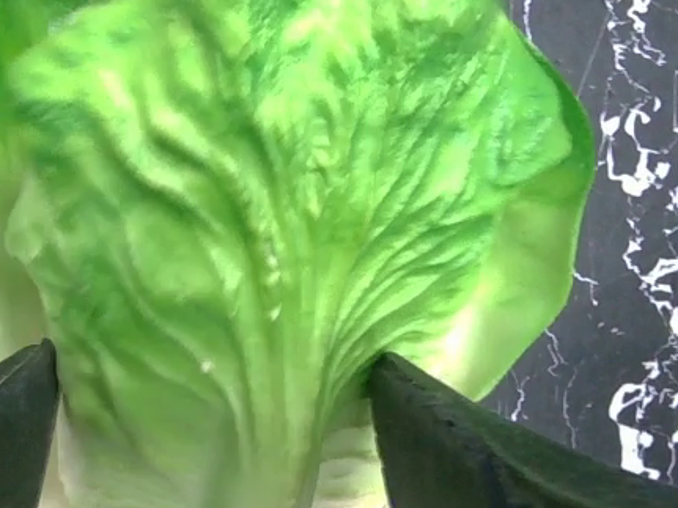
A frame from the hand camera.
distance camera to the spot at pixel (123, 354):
0.118 meters
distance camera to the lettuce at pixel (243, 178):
0.107 meters
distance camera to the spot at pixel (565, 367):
0.350 meters
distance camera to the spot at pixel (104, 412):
0.124 meters
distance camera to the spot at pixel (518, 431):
0.102 meters
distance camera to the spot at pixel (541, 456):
0.091 meters
